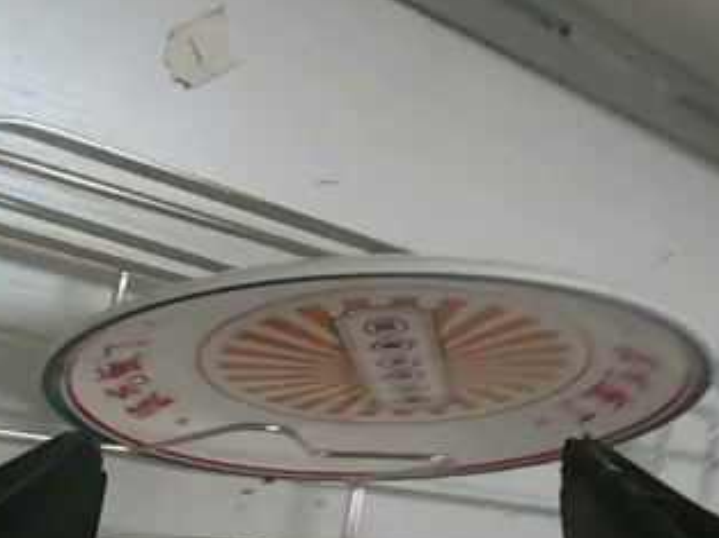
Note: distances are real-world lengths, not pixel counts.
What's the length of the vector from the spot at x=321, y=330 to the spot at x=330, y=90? around 178 mm
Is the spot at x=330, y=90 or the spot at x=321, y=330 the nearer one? the spot at x=321, y=330
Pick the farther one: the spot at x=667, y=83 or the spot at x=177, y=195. the spot at x=667, y=83
